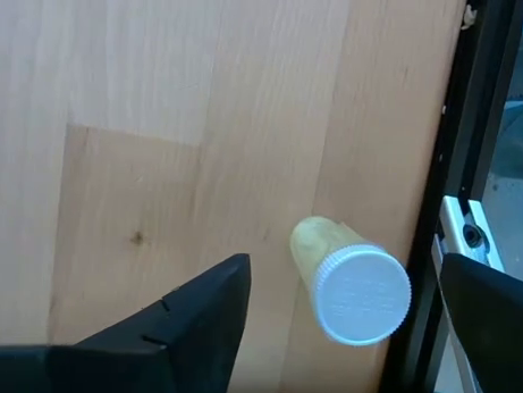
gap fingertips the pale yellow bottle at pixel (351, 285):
0.6 inches
